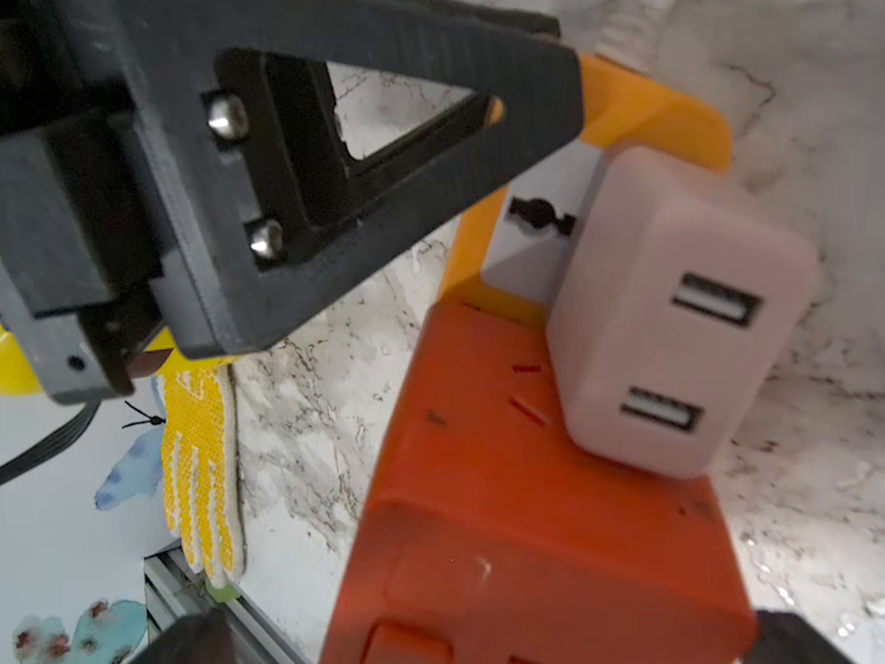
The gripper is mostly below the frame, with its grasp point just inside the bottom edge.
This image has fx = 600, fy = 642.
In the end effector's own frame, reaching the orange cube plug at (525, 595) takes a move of 0.7cm to the right, 1.7cm up and 0.3cm back.
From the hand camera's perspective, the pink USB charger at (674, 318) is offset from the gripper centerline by 4.8cm up.
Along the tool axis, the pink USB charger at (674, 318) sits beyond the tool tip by 1.5cm.
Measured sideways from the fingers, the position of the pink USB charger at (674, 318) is 2.9cm to the right.
